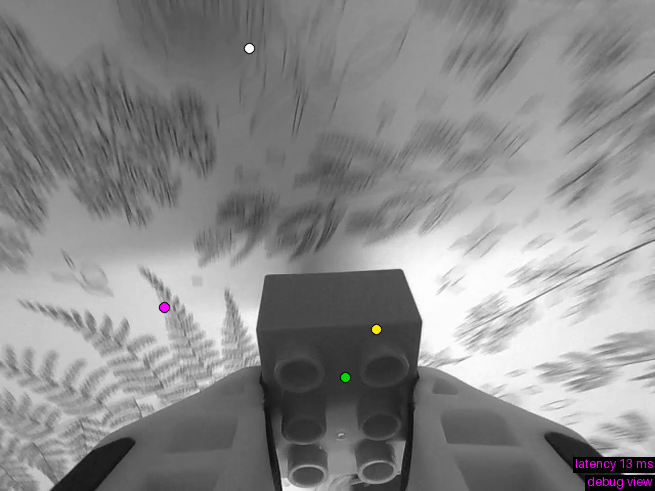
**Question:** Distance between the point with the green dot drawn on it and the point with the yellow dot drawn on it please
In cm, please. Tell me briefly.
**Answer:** Roughly 1.3 cm in a straight line.

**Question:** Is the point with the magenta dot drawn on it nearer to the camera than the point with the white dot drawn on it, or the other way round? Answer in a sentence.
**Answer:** The point with the white dot drawn on it, it seems.

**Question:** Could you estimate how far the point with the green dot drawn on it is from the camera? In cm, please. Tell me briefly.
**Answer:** 8.2 cm.

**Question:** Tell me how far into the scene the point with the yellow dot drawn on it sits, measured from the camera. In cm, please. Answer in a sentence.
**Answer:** The depth is 7.9 cm.

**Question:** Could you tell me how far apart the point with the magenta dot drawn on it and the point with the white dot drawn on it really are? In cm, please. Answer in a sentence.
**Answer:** My estimate is 8.7 cm.

